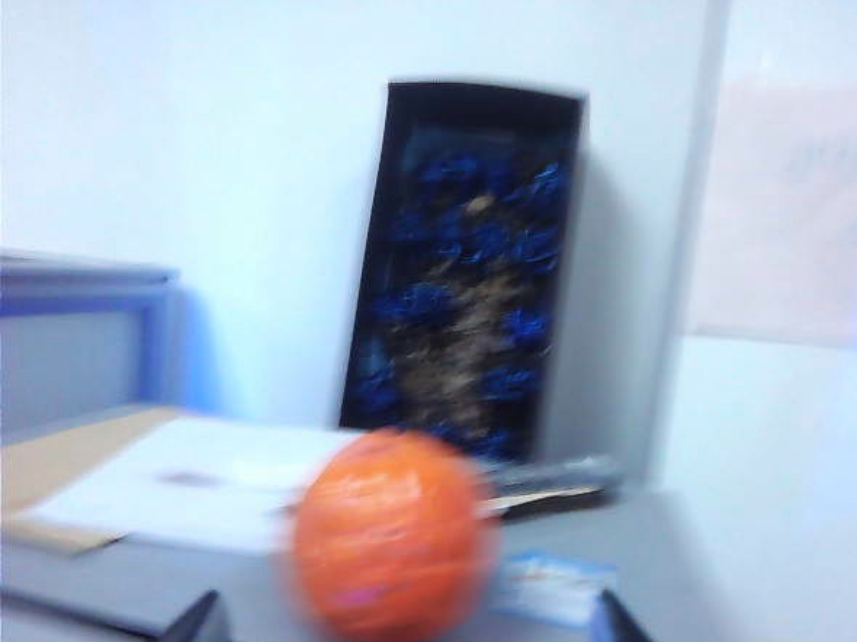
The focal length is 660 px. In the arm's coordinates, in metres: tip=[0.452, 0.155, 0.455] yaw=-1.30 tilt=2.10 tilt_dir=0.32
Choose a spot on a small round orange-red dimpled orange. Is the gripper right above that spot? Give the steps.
Small round orange-red dimpled orange: at (390, 539)
Going straight down, the gripper lands: below the picture
Offset right in the picture ≈ -0.017 m
Offset up in the picture ≈ 0.120 m
Picture right, in the arm's axes = (cos(yaw), sin(yaw)) = (cos(-1.30), sin(-1.30)) = (0.267, -0.964)
Picture up, in the arm's axes = (-sin(yaw), cos(yaw)) = (0.964, 0.267)
Move = offset right × picture right + offset up × picture up = -0.017 × (0.267, -0.964) + 0.120 × (0.964, 0.267) = (0.111, 0.048) m
Target = tip + move = (0.452, 0.155) + (0.111, 0.048) = (0.563, 0.203) m
Length of the move = √(0.111² + 0.048²) = 0.121 m
Lined up (within 0.02 m)? 0.121 ≥ 0.02, so no
